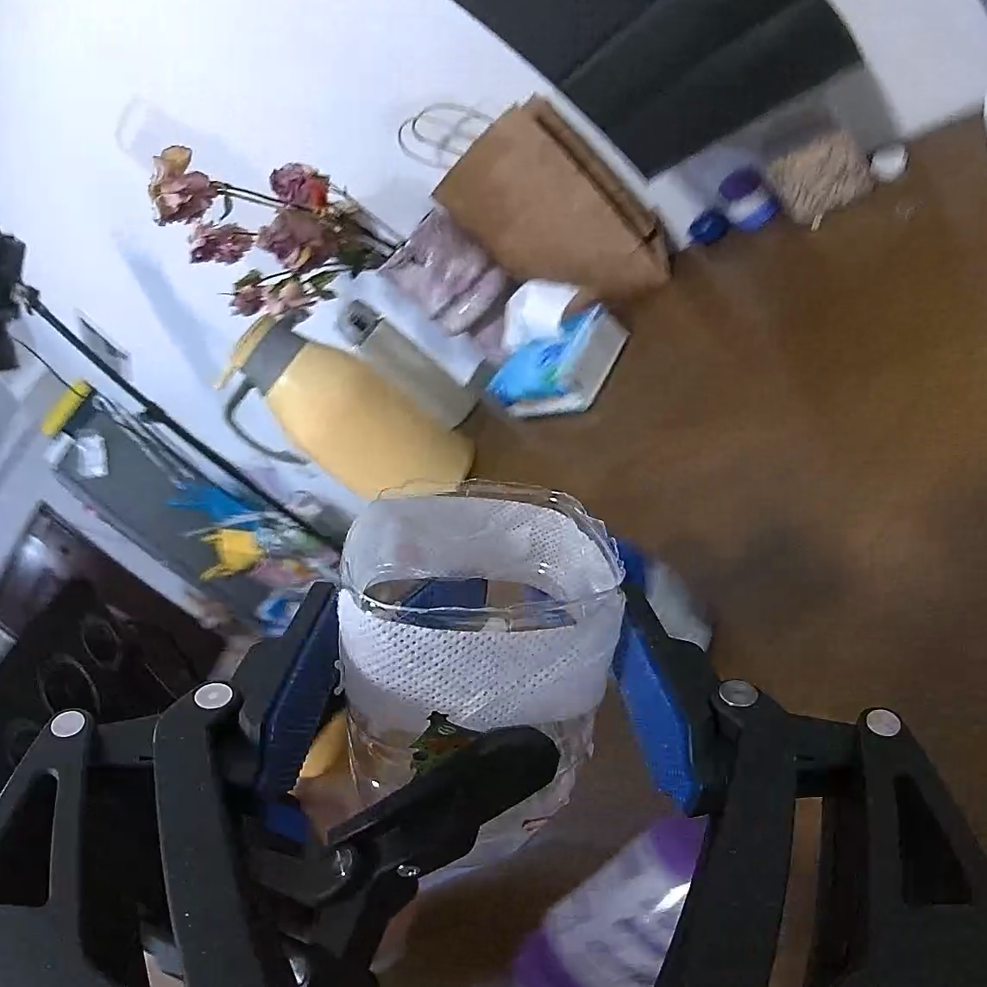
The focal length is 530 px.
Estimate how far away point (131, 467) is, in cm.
244.5
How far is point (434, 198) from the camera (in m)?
0.651
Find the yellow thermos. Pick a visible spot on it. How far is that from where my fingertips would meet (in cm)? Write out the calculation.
Where the fingertips would meet: pixel (479, 596), depth ~ 12.9 cm
Yellow thermos: pixel (355, 418), depth ~ 58.2 cm
Ahead = object depth - fingertip depth = 58.2 - 12.9 = 45.3 cm
Right of the fingertips ~ -13.5 cm
Down from the fingertips ~ -7.2 cm
Total distance = sqrt(ahead**2 + right**2 + down**2) = sqrt(45.3**2 + (-13.5)**2 + (-7.2)**2) = 47.8 cm
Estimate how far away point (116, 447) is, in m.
2.420
